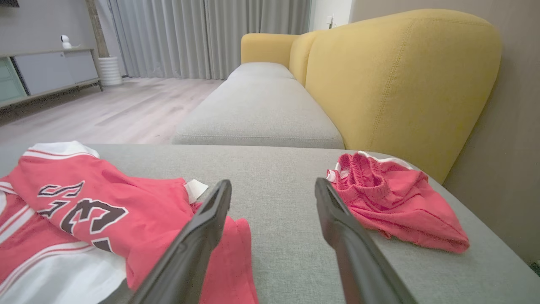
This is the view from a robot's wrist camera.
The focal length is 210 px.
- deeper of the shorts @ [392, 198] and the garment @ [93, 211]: shorts
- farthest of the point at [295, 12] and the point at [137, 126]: point at [295, 12]
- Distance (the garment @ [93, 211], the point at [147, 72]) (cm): 414.7
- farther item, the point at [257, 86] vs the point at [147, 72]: point at [147, 72]
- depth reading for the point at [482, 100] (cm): 50.3
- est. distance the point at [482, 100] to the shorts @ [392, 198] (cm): 51.0
